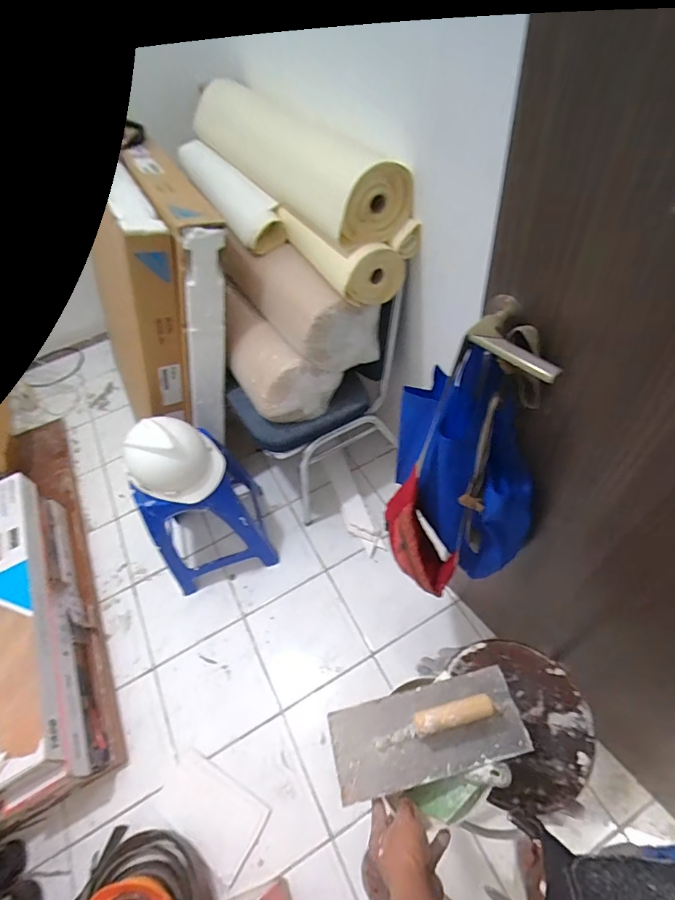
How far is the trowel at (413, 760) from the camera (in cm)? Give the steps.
Edge pixels: (334, 763), (517, 707)
Real size ≈ 25.7 cm
Size in pixels = √((517 − 334)² + (763 − 707)²) = 191 px
Focal length ≈ 440 px
Depth = focal length × real size / size in pixels = 440 × 25.7 / 191 = 59.2 cm
